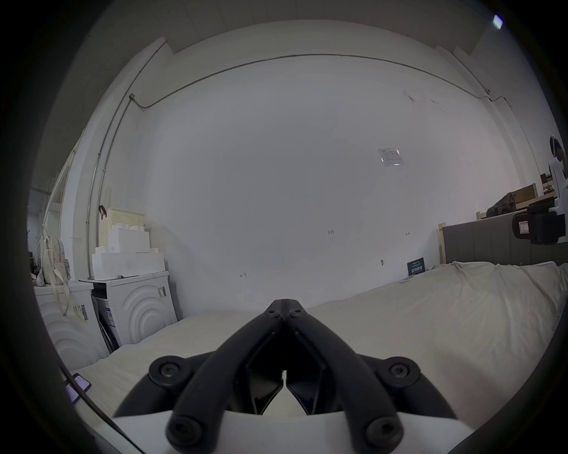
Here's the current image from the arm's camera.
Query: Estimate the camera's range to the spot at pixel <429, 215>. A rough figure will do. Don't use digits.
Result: One hundred four centimetres.
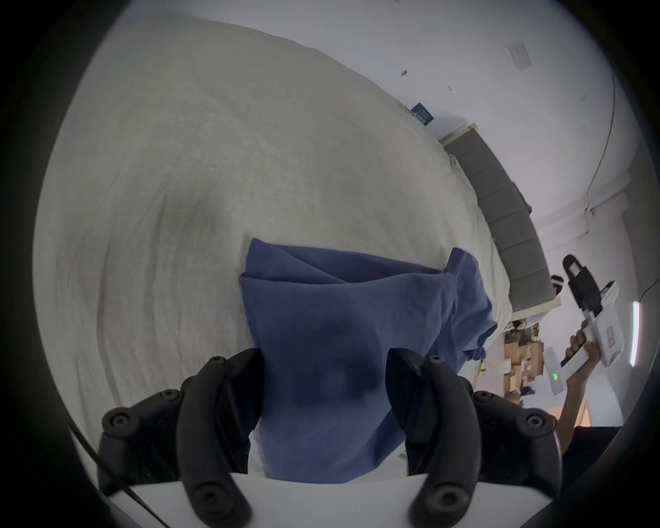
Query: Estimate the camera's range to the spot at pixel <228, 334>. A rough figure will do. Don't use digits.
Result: Nine centimetres.
